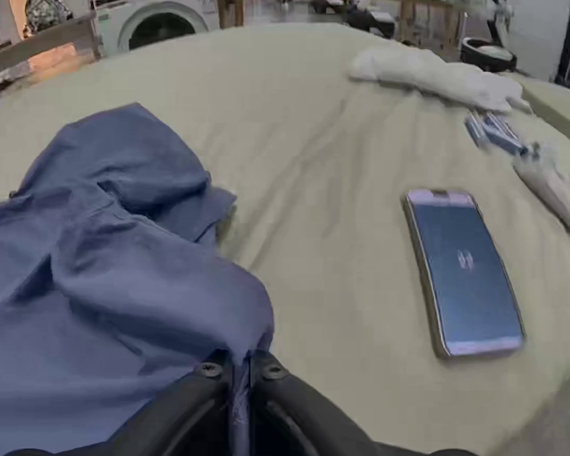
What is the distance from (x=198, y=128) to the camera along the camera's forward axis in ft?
1.13

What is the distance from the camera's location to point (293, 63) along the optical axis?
0.53m

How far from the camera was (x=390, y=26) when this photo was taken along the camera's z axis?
11.263ft

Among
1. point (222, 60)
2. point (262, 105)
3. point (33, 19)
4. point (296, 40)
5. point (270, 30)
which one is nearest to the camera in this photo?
point (262, 105)

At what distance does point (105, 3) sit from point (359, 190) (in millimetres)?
1509

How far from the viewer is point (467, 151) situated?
32.1cm

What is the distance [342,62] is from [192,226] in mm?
493

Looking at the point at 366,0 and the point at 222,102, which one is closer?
the point at 222,102

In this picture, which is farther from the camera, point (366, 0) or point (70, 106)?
point (366, 0)

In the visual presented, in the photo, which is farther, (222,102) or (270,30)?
(270,30)

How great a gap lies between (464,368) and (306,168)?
0.22m

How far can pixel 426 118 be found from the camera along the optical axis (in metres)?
0.37

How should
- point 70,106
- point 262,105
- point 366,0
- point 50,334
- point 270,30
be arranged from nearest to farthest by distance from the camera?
1. point 50,334
2. point 262,105
3. point 70,106
4. point 270,30
5. point 366,0

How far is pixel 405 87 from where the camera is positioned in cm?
45.0

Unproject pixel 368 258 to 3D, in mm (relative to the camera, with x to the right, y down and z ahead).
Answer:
(62, 22, 216)

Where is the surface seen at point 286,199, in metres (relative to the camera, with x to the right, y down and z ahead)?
(0.002, -0.025, 0.257)

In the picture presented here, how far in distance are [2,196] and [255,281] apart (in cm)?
34.7

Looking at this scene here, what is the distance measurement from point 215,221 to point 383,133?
230mm

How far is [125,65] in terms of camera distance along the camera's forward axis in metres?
0.61

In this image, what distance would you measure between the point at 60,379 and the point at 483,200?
396 mm

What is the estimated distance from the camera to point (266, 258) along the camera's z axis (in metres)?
0.21

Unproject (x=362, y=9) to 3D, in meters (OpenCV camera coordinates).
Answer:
(1.194, -2.998, 3.362)

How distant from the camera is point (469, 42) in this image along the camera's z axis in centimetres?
277.5
